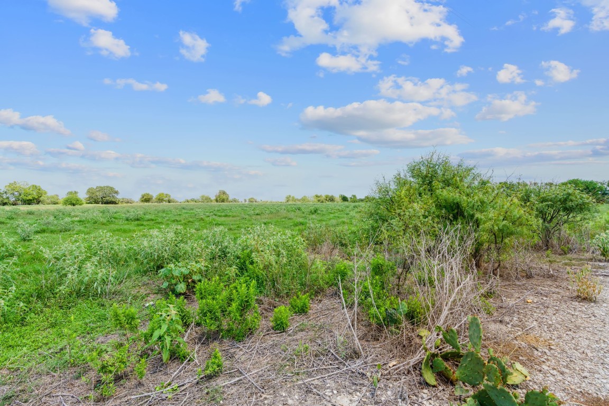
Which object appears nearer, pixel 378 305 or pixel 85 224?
pixel 378 305

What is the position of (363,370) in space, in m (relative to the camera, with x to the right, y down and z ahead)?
(0.64, 1.80, 3.51)

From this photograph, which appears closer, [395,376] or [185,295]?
[395,376]

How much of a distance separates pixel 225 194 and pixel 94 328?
5541 centimetres

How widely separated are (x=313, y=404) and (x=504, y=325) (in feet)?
11.2

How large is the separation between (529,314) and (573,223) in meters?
8.46

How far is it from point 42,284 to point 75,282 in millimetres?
887

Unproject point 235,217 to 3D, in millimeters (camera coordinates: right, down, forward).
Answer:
(-4646, 979, 21938)

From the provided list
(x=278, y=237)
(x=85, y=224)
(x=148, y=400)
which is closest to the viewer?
(x=148, y=400)

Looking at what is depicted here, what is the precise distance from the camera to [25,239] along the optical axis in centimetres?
1170

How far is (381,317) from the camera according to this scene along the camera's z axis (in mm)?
4254

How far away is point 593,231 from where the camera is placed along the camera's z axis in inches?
480

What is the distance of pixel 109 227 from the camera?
15.8 m

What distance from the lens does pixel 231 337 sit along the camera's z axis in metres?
4.37

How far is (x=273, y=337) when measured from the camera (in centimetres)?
439

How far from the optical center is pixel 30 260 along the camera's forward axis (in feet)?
28.2

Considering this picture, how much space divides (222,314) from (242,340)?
539 mm

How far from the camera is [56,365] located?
3.98 metres

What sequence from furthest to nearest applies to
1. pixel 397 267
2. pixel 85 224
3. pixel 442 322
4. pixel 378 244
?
pixel 85 224 → pixel 378 244 → pixel 397 267 → pixel 442 322

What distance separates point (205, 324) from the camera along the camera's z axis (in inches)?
163

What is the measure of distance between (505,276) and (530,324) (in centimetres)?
294

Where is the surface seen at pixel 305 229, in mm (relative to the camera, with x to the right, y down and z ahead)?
(55, 1087, 13531)

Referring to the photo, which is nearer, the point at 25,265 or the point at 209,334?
the point at 209,334
